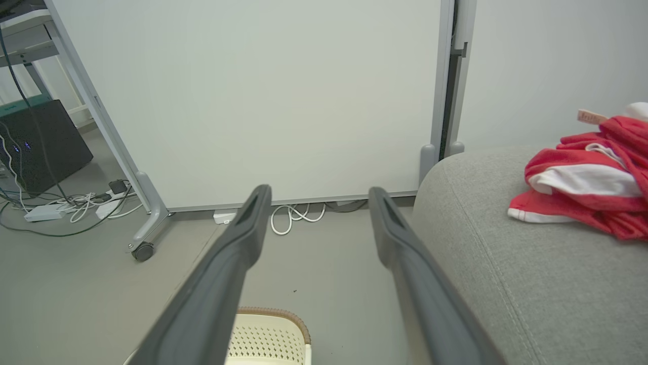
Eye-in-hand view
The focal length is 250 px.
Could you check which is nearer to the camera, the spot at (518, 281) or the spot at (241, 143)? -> spot at (518, 281)
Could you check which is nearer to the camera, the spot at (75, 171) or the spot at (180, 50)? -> spot at (180, 50)
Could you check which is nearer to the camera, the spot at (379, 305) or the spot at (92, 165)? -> spot at (379, 305)
